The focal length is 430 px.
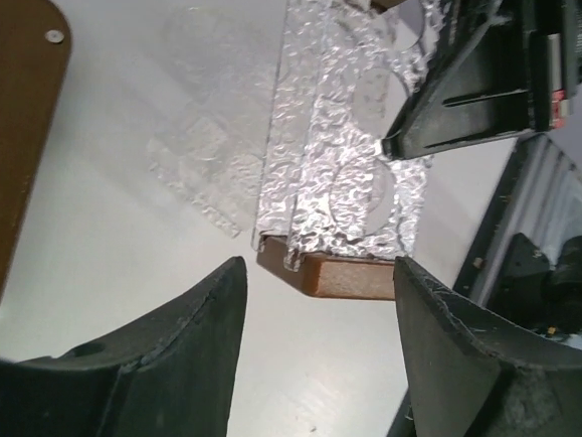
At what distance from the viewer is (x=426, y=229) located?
0.506m

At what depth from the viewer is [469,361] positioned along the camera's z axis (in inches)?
2.67

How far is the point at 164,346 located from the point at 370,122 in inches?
6.31

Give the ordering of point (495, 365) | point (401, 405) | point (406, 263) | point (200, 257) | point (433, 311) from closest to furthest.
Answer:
point (495, 365)
point (433, 311)
point (406, 263)
point (200, 257)
point (401, 405)

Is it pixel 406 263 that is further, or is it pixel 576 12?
pixel 576 12

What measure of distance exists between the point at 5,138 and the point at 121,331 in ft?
1.043

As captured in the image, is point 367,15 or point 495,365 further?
point 367,15

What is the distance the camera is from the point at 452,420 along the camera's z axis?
7.8cm

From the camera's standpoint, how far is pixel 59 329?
33.5cm

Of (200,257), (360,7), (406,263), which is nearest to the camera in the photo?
(406,263)

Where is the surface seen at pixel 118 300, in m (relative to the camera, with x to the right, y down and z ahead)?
(-0.137, 0.065, 0.356)

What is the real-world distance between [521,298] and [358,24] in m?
0.401

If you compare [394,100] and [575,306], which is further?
[575,306]

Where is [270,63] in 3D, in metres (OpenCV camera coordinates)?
(-0.022, -0.175, 0.490)

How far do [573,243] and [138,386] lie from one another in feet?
1.611

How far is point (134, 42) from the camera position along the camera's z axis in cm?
43.3

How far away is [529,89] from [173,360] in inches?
8.87

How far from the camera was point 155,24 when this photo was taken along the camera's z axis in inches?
17.65

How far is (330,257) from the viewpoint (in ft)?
0.652

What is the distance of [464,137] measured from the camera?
0.733ft

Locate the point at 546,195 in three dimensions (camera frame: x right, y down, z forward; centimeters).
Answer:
(37.9, -3.4, 60.9)

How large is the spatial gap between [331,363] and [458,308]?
1.103 ft

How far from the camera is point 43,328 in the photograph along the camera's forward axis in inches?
13.05
